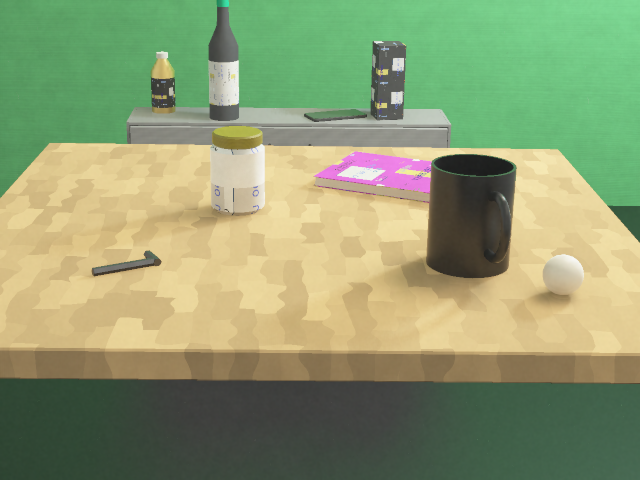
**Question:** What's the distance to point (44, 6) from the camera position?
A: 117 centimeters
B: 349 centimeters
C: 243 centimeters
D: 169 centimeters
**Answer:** B

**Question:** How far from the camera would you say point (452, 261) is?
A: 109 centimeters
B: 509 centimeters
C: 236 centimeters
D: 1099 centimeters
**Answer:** A

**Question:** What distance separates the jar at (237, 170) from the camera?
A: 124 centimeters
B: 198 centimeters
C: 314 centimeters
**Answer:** A

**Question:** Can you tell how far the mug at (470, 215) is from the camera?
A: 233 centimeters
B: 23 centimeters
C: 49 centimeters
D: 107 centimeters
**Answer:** D

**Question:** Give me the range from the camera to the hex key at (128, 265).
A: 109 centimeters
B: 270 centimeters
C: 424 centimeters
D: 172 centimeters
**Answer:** A

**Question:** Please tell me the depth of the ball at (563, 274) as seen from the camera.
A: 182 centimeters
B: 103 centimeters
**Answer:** B

